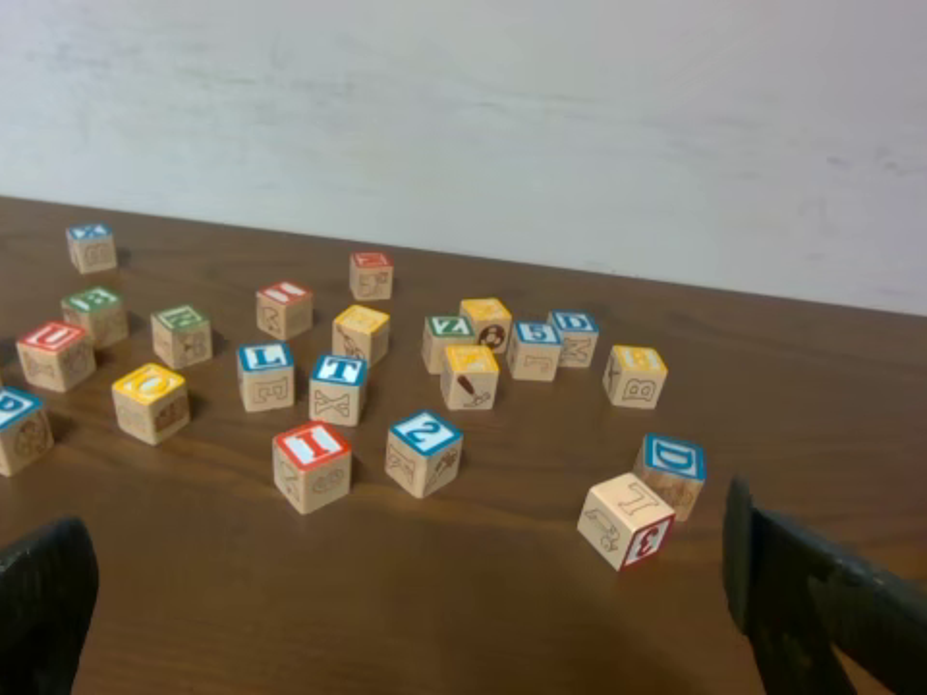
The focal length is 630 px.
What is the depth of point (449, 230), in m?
0.614
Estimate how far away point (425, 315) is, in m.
0.512
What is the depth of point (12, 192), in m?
0.654
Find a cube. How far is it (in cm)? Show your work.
Location: (626, 520)
Endpoints: (592, 488), (655, 551)
Size in pixels = sqrt((655 - 592)^2 + (551 - 488)^2) = 89 px
Real size ≈ 4.3 cm
Distance = focal length * real size / size in pixels = 630 * 4.3 / 89 = 30.4 cm
